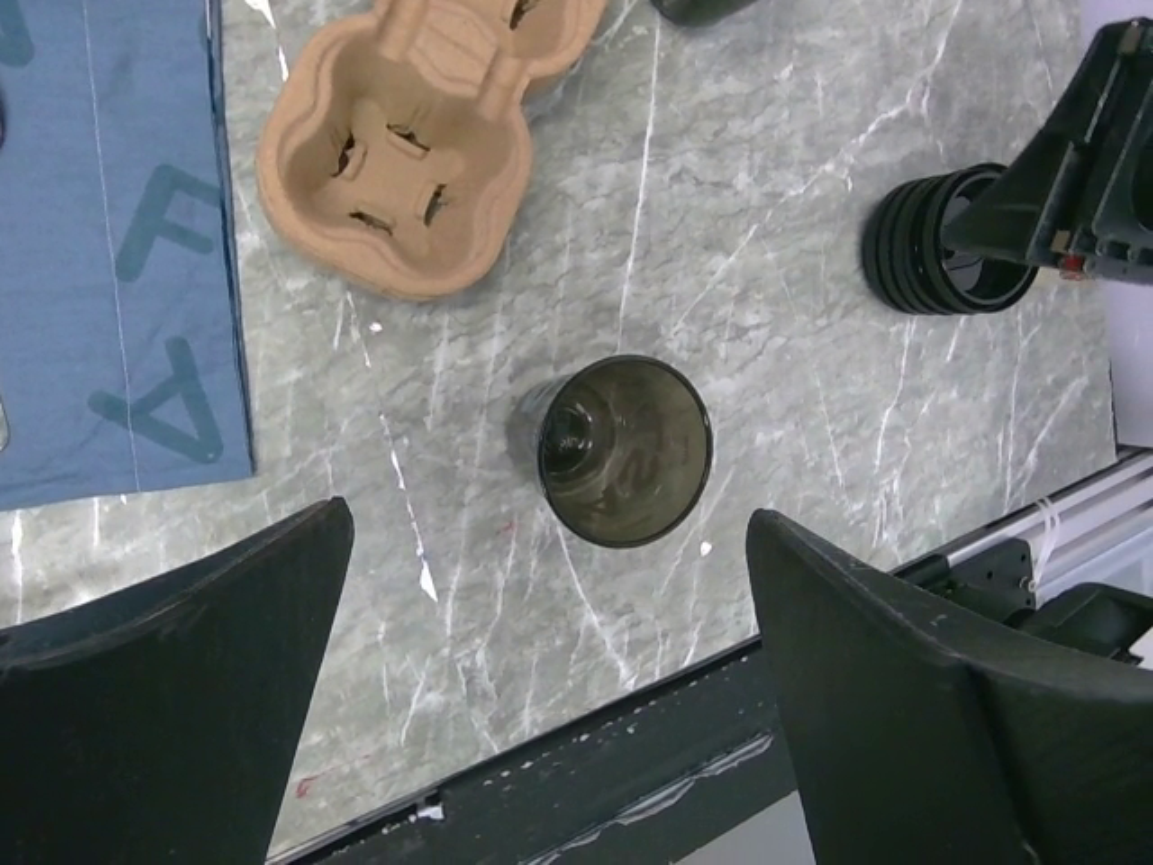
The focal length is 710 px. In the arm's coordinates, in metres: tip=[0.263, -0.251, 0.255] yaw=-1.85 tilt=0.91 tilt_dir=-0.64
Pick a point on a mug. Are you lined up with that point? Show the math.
Mug: pixel (626, 453)
Where the gripper would land if lowered straight down: (372, 447)
Error right in the picture ≈ 0.136 m
Error up in the picture ≈ -0.004 m
Picture right, in the arm's axes = (cos(yaw), sin(yaw)) = (cos(-1.85), sin(-1.85)) = (-0.276, -0.961)
Picture up, in the arm's axes = (-sin(yaw), cos(yaw)) = (0.961, -0.276)
Move = error right * picture right + error up * picture up = 0.136 * (-0.276, -0.961) + (-0.004) * (0.961, -0.276) = (-0.041, -0.130) m
Goal = tip + move = (0.263, -0.251) + (-0.041, -0.130) = (0.222, -0.381) m
Distance to move = sqrt((-0.041)^2 + (-0.130)^2) = 0.136 m
Lined up (within 0.02 m)? 0.136 >= 0.02, so no
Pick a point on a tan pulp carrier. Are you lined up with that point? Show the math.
Tan pulp carrier: pixel (417, 146)
Where the gripper would land if lowered straight down: (372, 447)
Error right in the picture ≈ 0.015 m
Error up in the picture ≈ 0.147 m
Picture right, in the arm's axes = (cos(yaw), sin(yaw)) = (cos(-1.85), sin(-1.85)) = (-0.276, -0.961)
Picture up, in the arm's axes = (-sin(yaw), cos(yaw)) = (0.961, -0.276)
Move = error right * picture right + error up * picture up = 0.015 * (-0.276, -0.961) + 0.147 * (0.961, -0.276) = (0.137, -0.055) m
Goal = tip + move = (0.263, -0.251) + (0.137, -0.055) = (0.400, -0.306) m
Distance to move = sqrt(0.137^2 + (-0.055)^2) = 0.148 m
Lined up (within 0.02 m)? 0.148 >= 0.02, so no
